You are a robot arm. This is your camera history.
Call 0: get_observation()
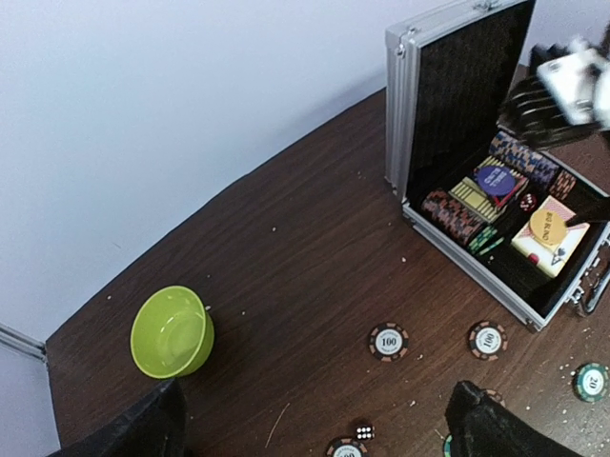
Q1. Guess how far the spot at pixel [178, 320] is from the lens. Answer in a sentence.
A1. The distance from the camera to the spot at pixel [178, 320] comes out to 14.9 inches.

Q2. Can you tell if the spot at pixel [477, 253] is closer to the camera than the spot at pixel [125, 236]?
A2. Yep.

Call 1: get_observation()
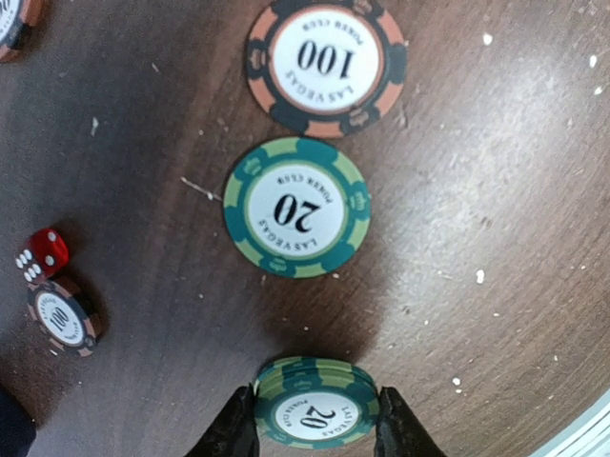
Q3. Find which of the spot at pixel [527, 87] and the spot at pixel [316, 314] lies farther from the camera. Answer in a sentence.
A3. For the spot at pixel [527, 87] versus the spot at pixel [316, 314], the deeper object is the spot at pixel [316, 314].

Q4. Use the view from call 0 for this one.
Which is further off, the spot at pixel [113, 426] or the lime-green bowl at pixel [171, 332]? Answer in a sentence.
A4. When the spot at pixel [113, 426] and the lime-green bowl at pixel [171, 332] are compared by camera distance, the farther is the lime-green bowl at pixel [171, 332].

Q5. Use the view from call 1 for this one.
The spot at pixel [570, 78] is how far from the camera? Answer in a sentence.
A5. The range from the camera to the spot at pixel [570, 78] is 2.7 inches.

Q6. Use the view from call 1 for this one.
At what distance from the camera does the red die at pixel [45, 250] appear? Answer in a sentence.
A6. The red die at pixel [45, 250] appears at a camera distance of 3.4 inches.

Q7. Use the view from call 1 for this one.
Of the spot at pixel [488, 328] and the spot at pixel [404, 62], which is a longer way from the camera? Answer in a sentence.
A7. From the camera's viewpoint, the farther of the spot at pixel [488, 328] and the spot at pixel [404, 62] is the spot at pixel [488, 328].

